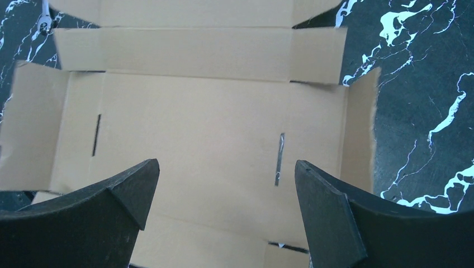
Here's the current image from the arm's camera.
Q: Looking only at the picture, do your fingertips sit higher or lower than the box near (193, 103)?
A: Lower
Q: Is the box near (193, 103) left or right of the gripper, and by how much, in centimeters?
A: Left by 4.8 centimeters
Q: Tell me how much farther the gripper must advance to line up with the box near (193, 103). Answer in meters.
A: Around 0.155 meters
